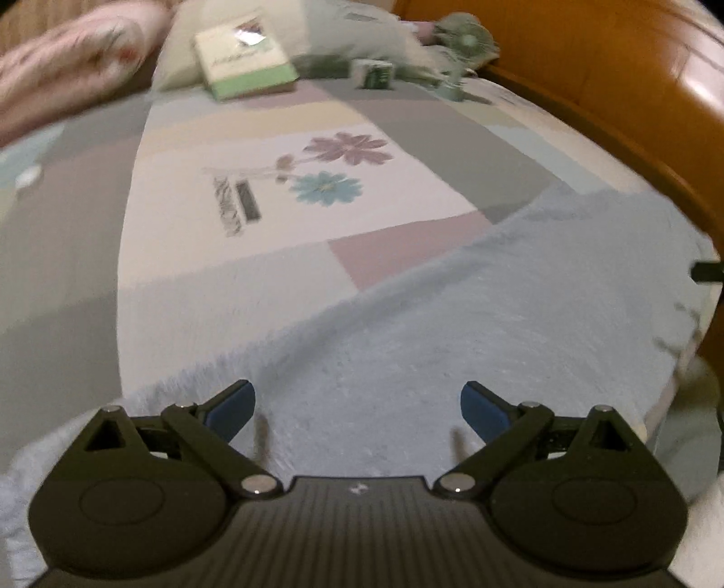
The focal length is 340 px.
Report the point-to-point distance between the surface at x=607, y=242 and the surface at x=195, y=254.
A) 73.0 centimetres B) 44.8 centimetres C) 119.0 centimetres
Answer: B
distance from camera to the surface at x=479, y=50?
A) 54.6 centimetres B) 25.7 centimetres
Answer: A
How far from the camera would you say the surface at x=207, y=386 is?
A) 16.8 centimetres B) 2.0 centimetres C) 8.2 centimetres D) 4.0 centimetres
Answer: A
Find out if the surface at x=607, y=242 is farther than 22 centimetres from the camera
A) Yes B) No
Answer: A
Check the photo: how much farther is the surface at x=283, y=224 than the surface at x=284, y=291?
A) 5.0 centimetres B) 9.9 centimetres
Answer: A
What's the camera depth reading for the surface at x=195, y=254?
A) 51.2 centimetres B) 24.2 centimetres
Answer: B
